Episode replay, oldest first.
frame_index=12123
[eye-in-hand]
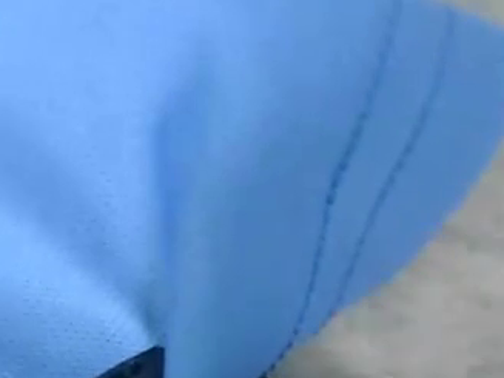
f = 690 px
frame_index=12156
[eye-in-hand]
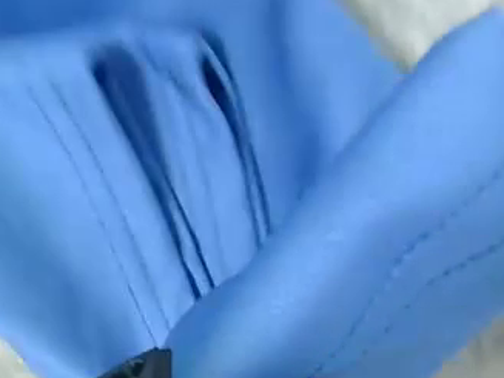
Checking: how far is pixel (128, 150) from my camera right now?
Approximately 0.185 meters
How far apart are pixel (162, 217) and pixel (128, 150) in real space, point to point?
Approximately 0.020 meters
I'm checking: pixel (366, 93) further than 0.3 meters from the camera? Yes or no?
No
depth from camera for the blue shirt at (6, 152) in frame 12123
Approximately 0.117 meters
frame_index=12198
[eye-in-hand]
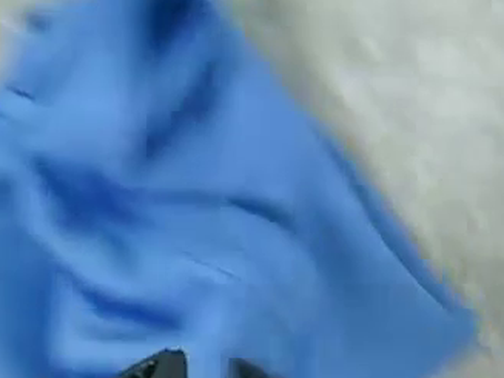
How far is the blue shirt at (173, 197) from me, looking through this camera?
Approximately 0.208 meters
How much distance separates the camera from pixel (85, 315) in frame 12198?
Approximately 0.202 meters
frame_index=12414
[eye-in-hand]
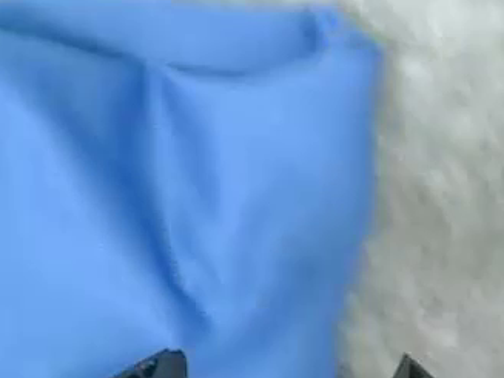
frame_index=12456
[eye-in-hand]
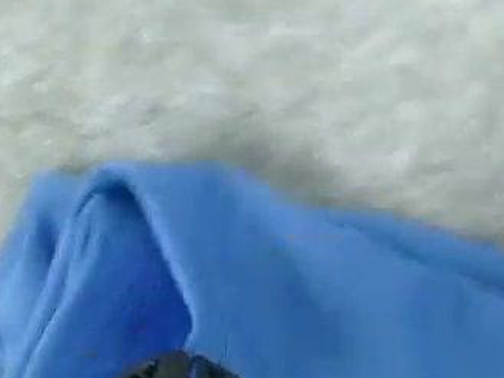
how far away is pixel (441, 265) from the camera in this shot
Approximately 0.180 meters
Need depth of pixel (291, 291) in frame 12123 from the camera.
Approximately 0.125 meters
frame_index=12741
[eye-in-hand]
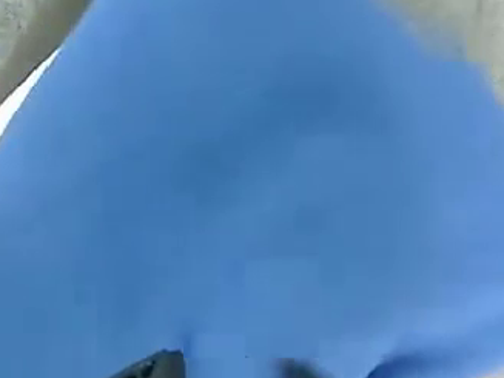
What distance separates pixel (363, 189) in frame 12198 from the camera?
Approximately 0.220 meters
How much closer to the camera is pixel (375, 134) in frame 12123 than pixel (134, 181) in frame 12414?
0.072 meters
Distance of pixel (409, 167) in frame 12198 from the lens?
Approximately 0.222 meters
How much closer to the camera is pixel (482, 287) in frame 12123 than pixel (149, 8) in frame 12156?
0.047 meters
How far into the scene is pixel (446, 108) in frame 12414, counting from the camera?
Approximately 0.196 meters
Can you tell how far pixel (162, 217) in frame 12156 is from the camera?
Approximately 0.189 meters
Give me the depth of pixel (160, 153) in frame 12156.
Approximately 0.187 meters
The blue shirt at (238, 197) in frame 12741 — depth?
Approximately 0.219 meters
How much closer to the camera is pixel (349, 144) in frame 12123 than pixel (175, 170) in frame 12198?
0.091 meters
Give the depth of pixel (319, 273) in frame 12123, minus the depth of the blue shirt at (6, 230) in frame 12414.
-0.056 meters
